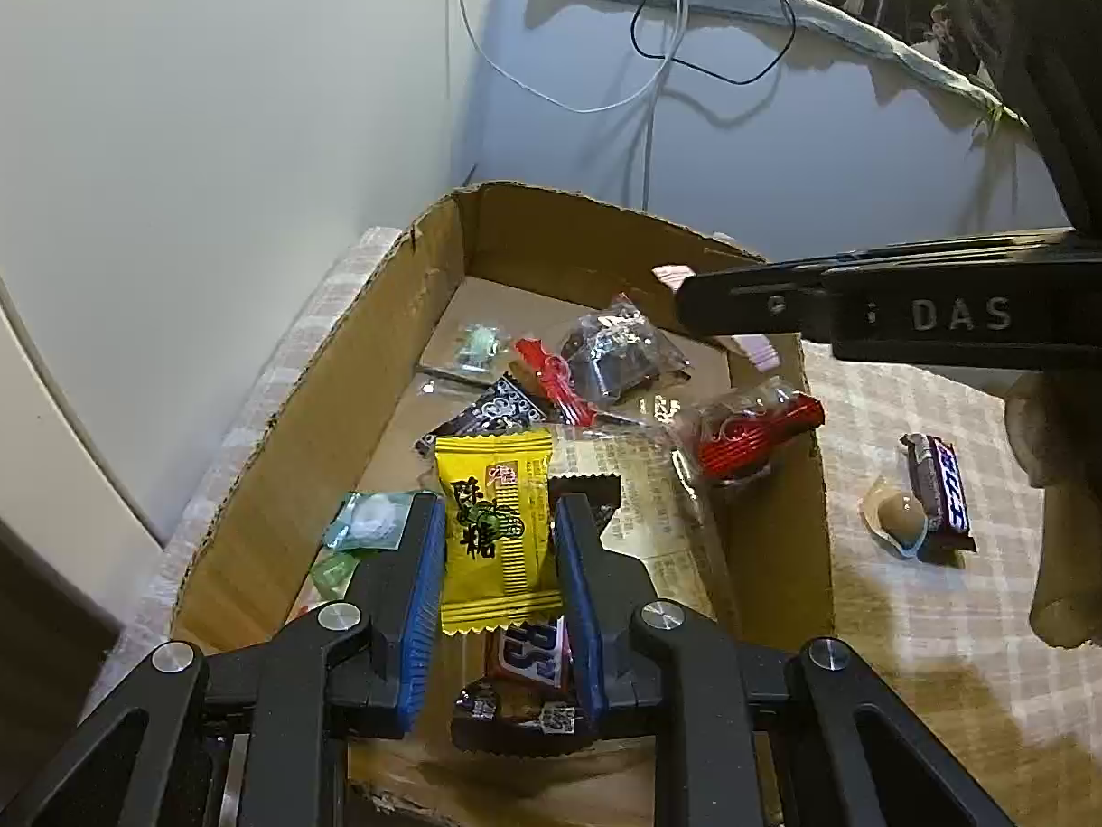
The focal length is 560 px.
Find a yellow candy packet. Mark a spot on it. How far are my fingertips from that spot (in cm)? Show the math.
Where the fingertips would meet: pixel (498, 513), depth ≈ 13.1 cm
Yellow candy packet: pixel (492, 478), depth ≈ 12.6 cm
Ahead = object depth - fingertip depth = 12.6 - 13.1 = -0.5 cm
Right of the fingertips ≈ -0.1 cm
Down from the fingertips ≈ -1.0 cm
Straight-line distance = √(ahead² + right² + down²) = √((-0.5)² + (-0.1)² + (-1.0)²) = 1.1 cm
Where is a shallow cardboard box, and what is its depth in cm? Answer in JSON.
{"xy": [543, 241], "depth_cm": 29.4}
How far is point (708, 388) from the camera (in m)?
0.28
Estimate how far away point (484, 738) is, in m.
0.11
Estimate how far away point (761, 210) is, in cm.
66.6
